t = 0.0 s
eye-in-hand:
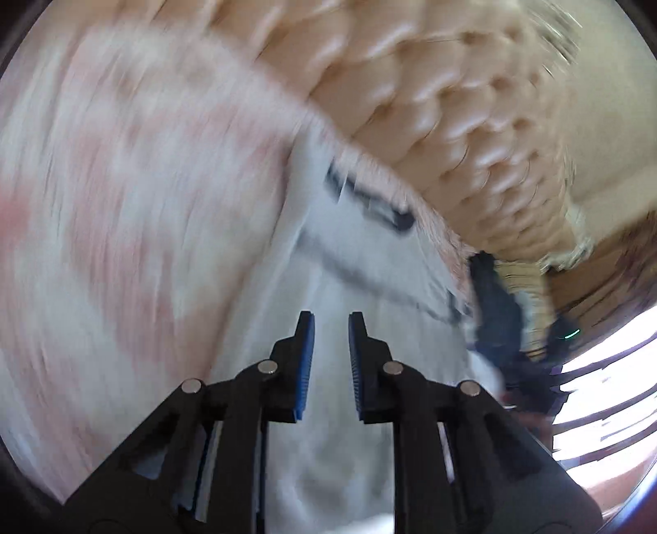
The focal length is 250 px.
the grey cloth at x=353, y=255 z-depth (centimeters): 22.1
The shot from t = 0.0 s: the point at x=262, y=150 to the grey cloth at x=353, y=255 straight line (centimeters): 12.5
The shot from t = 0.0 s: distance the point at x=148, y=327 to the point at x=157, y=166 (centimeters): 10.8
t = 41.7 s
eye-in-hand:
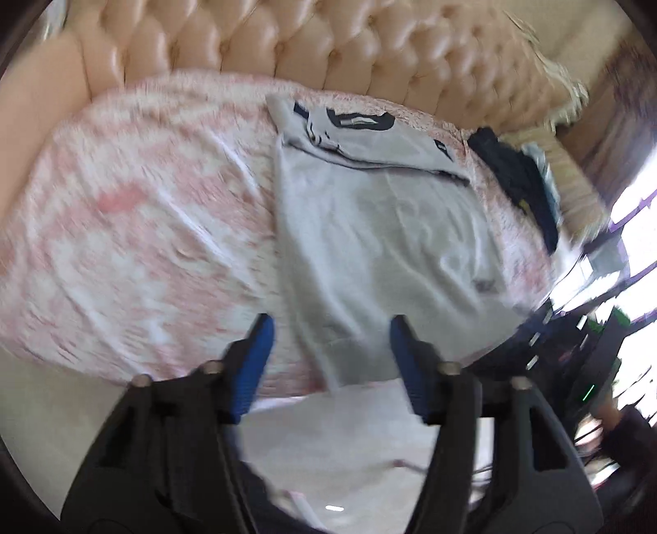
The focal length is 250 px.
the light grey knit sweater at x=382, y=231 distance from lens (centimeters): 27.7
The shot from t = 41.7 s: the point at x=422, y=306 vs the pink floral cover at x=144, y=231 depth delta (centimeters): 7.2
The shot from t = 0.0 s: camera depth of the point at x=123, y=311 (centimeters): 9.4
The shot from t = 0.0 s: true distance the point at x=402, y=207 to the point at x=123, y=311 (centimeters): 33.1
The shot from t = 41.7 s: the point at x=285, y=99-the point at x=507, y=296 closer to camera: point at x=507, y=296
